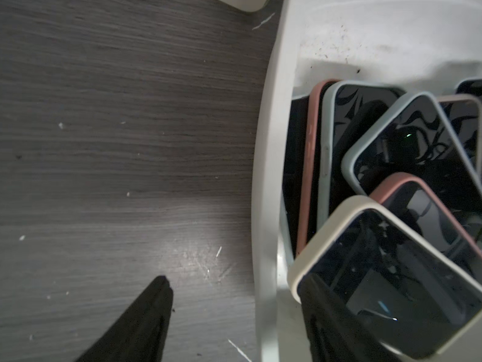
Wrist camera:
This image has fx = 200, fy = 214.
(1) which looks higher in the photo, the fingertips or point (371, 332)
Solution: the fingertips
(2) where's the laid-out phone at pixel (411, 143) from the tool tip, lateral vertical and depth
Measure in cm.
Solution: right: 11.4 cm; up: 4.4 cm; forward: 6.2 cm
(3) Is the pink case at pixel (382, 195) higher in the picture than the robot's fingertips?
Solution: yes
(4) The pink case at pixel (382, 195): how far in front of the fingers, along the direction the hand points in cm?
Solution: roughly 3.5 cm
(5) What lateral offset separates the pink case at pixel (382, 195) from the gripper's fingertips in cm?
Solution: right: 8.5 cm
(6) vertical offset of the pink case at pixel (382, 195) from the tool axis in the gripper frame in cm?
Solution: up: 2.5 cm
